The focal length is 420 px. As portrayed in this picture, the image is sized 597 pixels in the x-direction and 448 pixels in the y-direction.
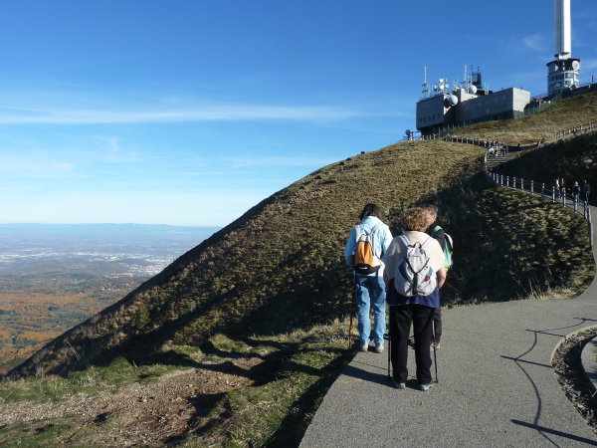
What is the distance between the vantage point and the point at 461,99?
78.7m

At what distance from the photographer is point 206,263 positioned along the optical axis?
1176 inches

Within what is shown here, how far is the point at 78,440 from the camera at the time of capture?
4844 millimetres

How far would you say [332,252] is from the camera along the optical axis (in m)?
24.9

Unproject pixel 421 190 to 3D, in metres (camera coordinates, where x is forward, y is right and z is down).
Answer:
(33.94, 9.90, -2.69)

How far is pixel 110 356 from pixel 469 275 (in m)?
17.7

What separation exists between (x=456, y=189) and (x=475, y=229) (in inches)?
409

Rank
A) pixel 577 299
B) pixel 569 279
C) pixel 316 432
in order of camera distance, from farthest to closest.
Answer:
pixel 569 279
pixel 577 299
pixel 316 432

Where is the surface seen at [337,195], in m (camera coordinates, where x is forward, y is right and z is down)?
(37.31, 3.48, -2.51)

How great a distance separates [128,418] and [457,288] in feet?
46.0

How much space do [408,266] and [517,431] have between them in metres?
1.83

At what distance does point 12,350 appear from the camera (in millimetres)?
72188

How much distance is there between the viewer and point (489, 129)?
66.9m

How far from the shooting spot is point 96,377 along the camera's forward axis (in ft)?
25.4

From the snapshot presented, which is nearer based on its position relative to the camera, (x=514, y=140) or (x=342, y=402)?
(x=342, y=402)

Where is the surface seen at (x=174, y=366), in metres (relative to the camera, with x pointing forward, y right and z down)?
(7.88, -2.32, 2.67)

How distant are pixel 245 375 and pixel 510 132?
6182cm

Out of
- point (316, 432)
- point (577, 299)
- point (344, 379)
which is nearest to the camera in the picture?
point (316, 432)

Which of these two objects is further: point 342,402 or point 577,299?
point 577,299

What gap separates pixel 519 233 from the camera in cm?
1800

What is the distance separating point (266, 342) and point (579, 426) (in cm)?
616

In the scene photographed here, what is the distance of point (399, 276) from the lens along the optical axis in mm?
4711

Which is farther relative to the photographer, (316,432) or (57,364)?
(57,364)
